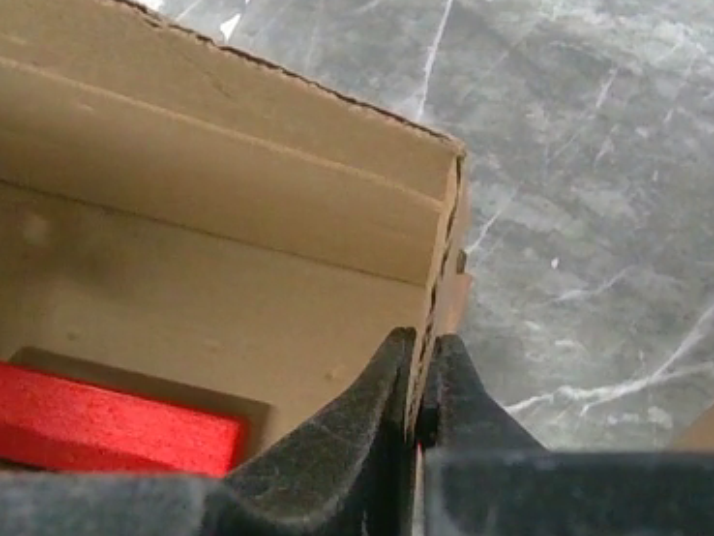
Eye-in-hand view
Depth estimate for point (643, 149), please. 26.0 cm
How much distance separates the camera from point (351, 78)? 28.3 cm
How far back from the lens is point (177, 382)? 26.7 cm
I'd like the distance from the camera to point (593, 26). 27.1 cm
